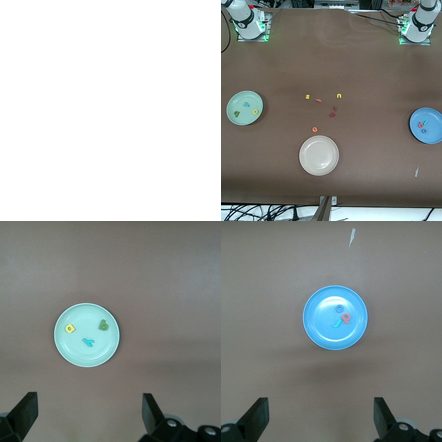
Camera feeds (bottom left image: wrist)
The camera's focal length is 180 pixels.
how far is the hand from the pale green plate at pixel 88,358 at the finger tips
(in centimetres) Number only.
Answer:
41.0
